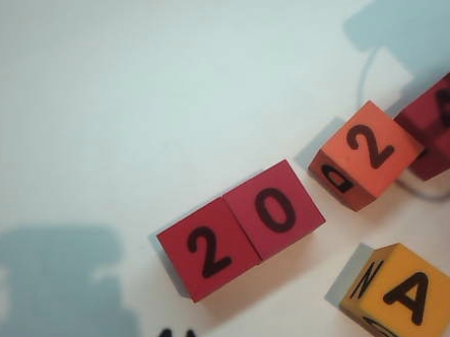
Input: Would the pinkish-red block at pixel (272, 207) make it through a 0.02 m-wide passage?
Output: no
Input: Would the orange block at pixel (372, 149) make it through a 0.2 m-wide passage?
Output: yes
